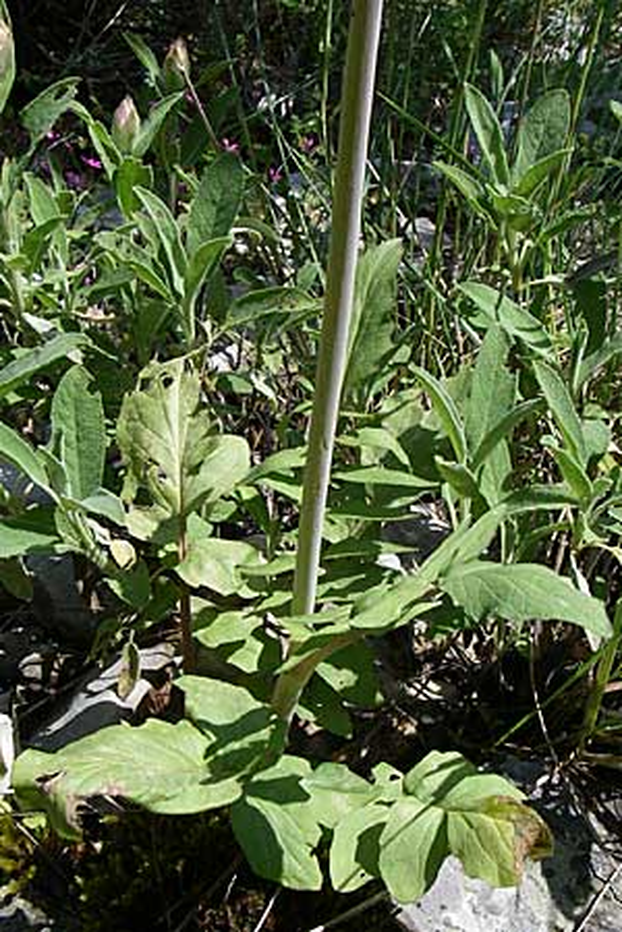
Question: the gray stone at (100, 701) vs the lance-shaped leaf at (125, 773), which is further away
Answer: the gray stone

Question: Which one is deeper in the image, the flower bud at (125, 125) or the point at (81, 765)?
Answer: the flower bud at (125, 125)

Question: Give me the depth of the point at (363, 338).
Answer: 4.0 ft

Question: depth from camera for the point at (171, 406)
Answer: 3.8 ft

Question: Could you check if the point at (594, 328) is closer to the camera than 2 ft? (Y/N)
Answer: N

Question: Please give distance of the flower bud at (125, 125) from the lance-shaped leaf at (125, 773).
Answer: 1.5 ft

